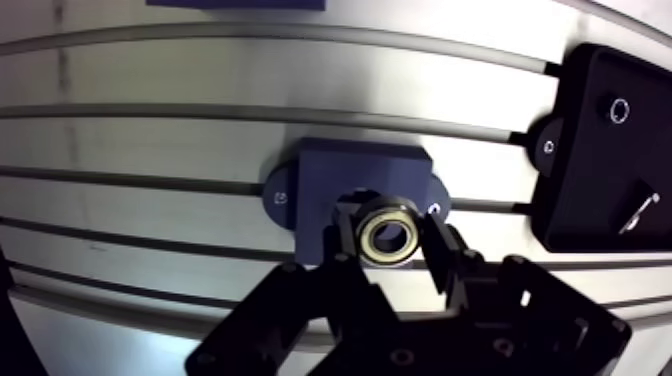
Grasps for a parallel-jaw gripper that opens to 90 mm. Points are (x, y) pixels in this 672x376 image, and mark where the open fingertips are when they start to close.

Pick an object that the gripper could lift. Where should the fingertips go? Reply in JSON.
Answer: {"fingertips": [[599, 136], [616, 76]]}

